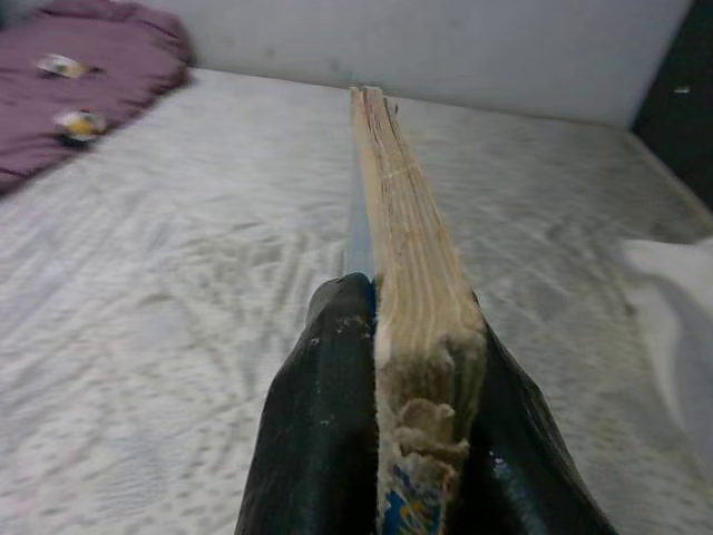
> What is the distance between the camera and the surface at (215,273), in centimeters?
About 62.2 centimeters.
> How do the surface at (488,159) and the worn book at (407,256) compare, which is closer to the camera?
The worn book at (407,256).
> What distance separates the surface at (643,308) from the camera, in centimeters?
About 59.2 centimeters.
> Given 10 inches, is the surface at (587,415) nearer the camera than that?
No.
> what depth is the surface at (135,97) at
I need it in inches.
About 39.6 inches.
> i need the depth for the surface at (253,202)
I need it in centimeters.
About 77.5 centimeters.
